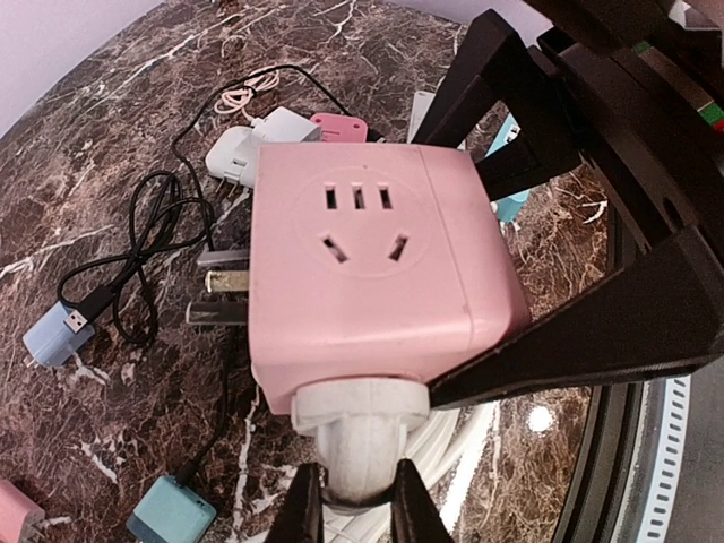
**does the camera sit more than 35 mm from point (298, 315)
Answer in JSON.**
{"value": true}

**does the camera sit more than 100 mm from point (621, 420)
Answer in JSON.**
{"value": true}

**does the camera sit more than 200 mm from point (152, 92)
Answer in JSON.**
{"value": true}

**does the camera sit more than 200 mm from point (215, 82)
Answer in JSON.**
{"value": true}

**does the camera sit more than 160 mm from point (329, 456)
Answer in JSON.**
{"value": false}

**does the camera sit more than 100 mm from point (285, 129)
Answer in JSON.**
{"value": true}

